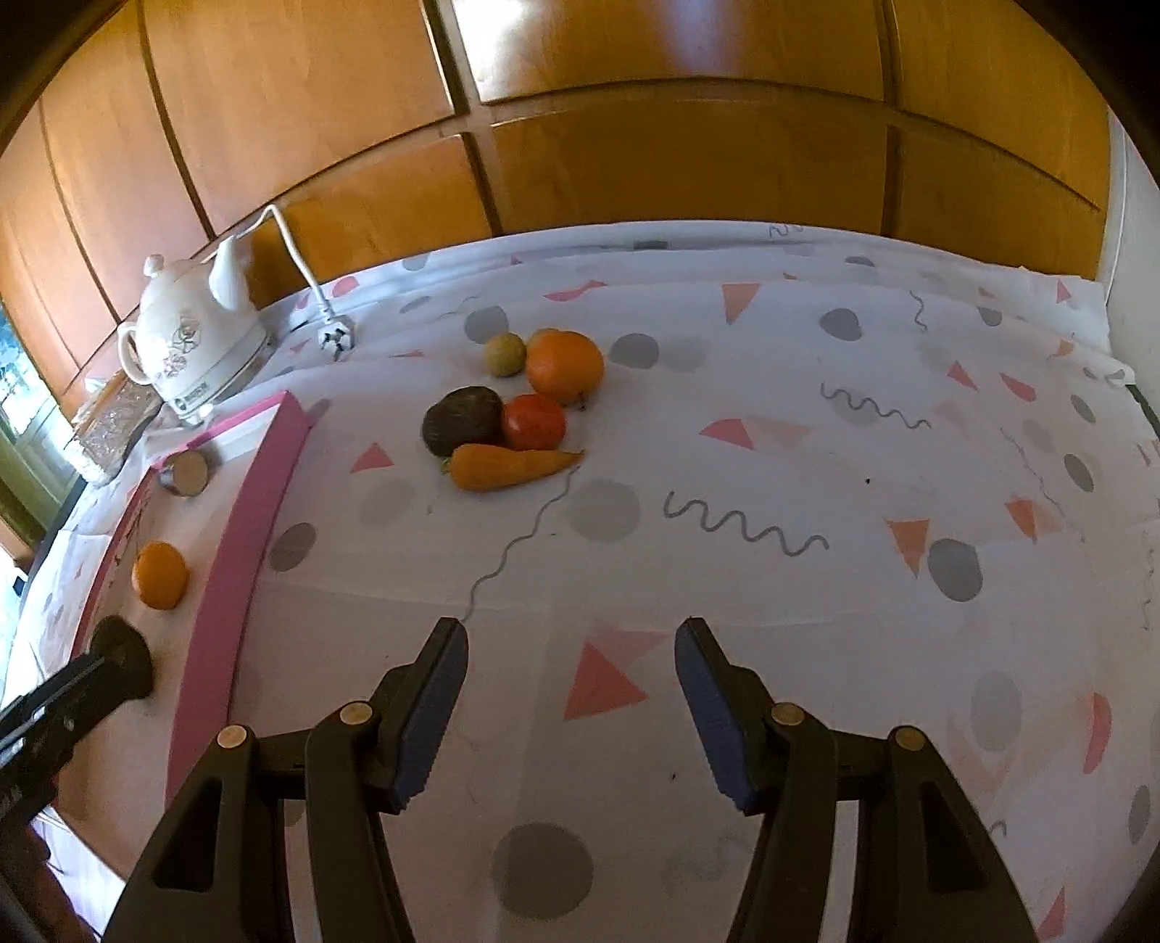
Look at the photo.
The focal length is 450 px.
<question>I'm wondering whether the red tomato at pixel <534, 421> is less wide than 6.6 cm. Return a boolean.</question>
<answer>true</answer>
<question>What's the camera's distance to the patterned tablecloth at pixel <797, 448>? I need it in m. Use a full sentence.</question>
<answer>From the viewpoint of this photo, the patterned tablecloth at pixel <797, 448> is 0.187 m away.</answer>
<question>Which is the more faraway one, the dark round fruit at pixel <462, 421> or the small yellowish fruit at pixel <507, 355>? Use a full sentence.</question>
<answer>Between the dark round fruit at pixel <462, 421> and the small yellowish fruit at pixel <507, 355>, the object deeper in the scene is the small yellowish fruit.</answer>
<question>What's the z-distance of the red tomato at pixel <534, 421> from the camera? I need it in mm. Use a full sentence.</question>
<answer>The camera sees the red tomato at pixel <534, 421> at a depth of 200 mm.</answer>
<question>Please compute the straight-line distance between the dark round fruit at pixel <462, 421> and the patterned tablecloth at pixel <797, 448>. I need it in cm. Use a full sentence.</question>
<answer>The distance separating the dark round fruit at pixel <462, 421> and the patterned tablecloth at pixel <797, 448> is roughly 15.9 cm.</answer>
